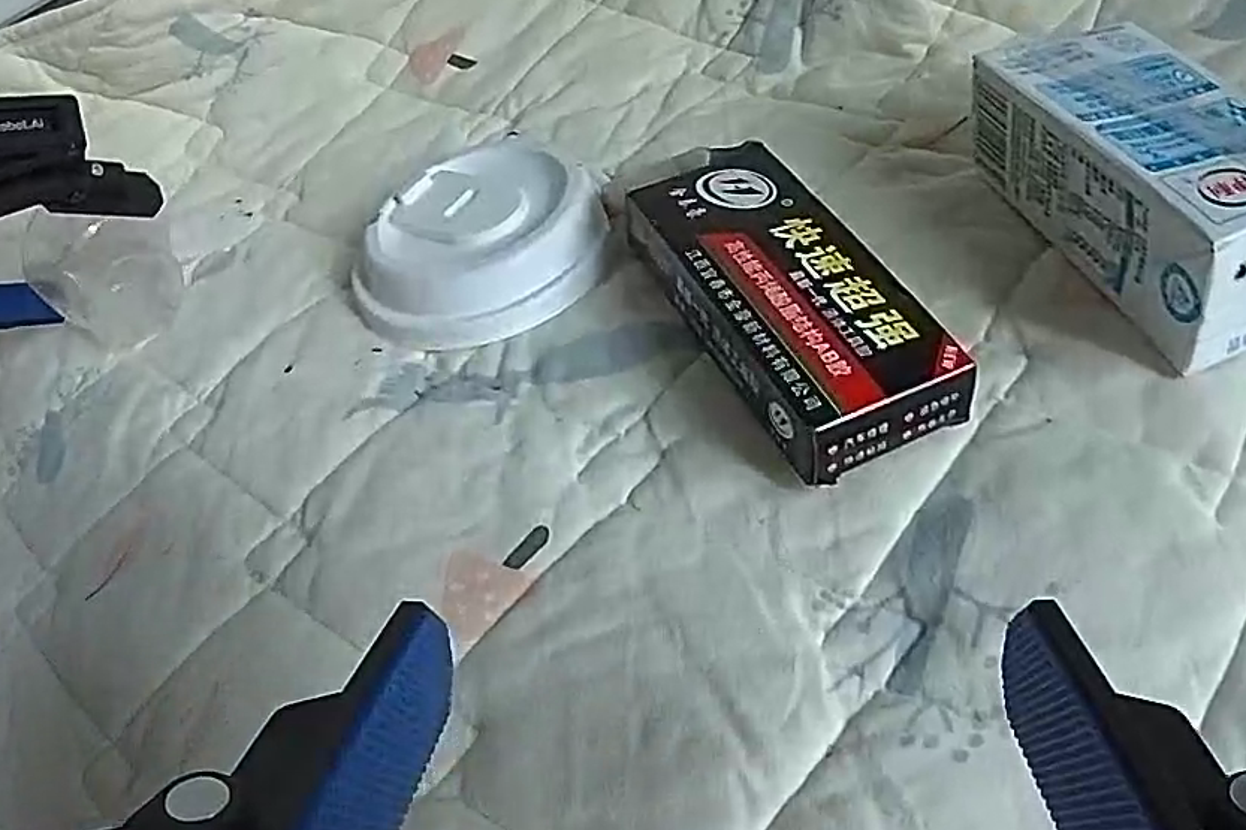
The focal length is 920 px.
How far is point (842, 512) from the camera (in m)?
0.206
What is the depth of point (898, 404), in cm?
20.0
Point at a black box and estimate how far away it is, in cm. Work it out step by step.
Pixel: (777, 287)
Edges: (720, 363), (869, 253)
Apparent size = √((869 − 720)² + (363 − 253)²) = 185 px
True size ≈ 4.8 cm
Distance from the camera = focal length × true size ÷ apparent size = 920 × 4.8 ÷ 185 = 23.9 cm
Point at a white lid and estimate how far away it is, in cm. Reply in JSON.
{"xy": [485, 247], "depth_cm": 27.6}
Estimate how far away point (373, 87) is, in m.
0.377
